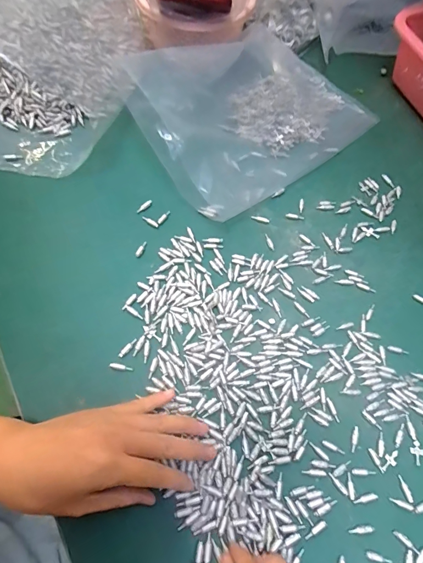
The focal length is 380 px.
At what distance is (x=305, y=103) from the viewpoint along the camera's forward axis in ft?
1.64

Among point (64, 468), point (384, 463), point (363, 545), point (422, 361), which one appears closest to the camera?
point (64, 468)

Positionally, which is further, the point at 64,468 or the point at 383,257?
the point at 383,257

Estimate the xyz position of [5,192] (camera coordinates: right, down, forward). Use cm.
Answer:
(-22.2, -9.6, 40.7)

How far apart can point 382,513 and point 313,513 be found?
0.06 meters

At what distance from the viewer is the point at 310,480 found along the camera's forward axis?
303mm

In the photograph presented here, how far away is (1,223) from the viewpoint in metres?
0.39

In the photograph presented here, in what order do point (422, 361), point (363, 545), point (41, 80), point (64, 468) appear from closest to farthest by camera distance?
point (64, 468) < point (363, 545) < point (422, 361) < point (41, 80)

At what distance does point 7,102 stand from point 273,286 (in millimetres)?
392

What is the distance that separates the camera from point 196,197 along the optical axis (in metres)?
0.42

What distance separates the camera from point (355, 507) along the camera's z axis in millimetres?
297

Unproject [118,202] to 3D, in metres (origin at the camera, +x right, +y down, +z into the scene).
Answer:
(-0.102, -0.086, 0.413)

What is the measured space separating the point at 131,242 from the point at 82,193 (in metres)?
0.08

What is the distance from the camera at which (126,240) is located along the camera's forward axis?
0.40m

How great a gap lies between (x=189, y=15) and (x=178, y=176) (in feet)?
0.60

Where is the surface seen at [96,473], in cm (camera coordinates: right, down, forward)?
(-7.3, 12.2, 23.8)

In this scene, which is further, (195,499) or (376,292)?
(376,292)

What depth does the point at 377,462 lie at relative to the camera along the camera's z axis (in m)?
0.31

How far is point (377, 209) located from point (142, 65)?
30.9 cm

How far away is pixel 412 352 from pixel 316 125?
29.9 centimetres

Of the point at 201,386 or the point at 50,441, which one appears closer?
the point at 50,441

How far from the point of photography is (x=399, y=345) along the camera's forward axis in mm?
363

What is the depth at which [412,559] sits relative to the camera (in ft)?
0.93
